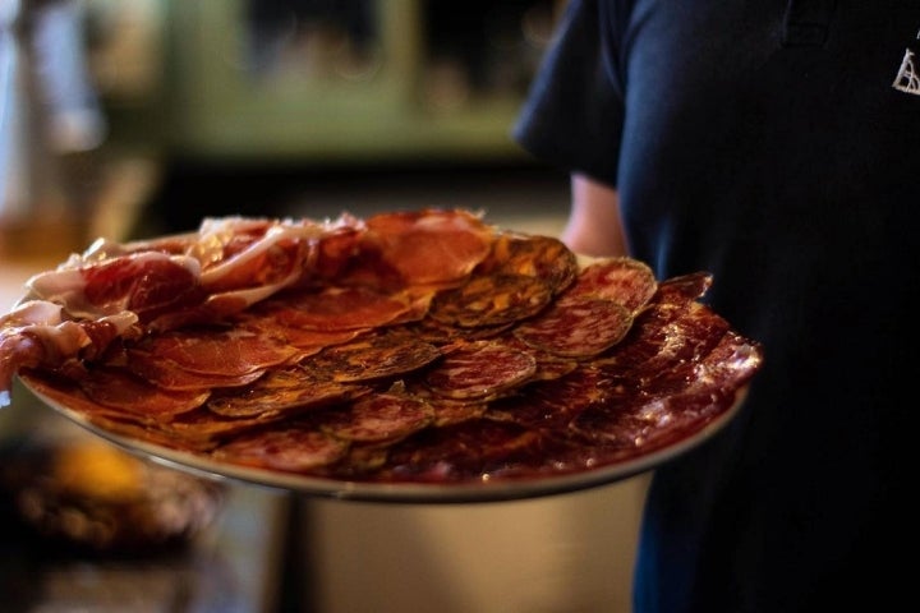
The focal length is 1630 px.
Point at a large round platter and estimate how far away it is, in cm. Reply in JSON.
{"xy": [383, 359], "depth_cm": 72.5}
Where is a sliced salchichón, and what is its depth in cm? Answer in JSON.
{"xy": [479, 370], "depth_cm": 70.7}
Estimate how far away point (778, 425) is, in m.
0.83
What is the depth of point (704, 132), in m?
0.83
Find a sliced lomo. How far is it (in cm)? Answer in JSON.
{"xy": [284, 395], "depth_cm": 69.3}
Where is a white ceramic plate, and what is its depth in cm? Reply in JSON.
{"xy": [404, 491], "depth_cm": 61.7}
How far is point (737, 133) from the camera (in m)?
0.82
